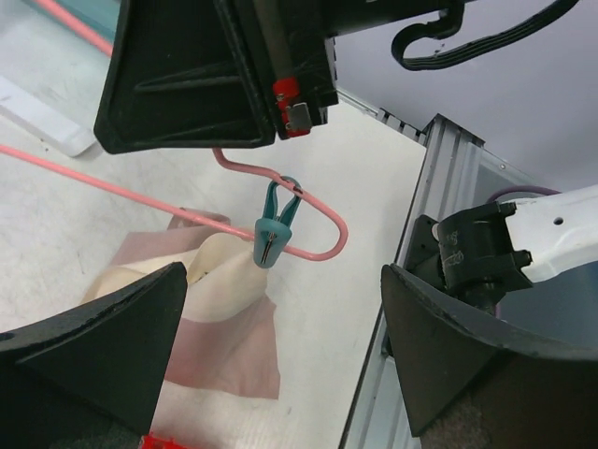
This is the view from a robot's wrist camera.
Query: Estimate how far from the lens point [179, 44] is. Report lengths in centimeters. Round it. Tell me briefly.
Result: I'd say 12 centimetres.
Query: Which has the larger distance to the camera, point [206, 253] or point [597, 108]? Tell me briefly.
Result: Point [597, 108] is the more distant one.
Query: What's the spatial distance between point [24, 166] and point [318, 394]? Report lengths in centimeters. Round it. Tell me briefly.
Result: That's roughly 37 centimetres.
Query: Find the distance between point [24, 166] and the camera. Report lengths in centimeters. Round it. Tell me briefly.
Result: 37 centimetres from the camera.
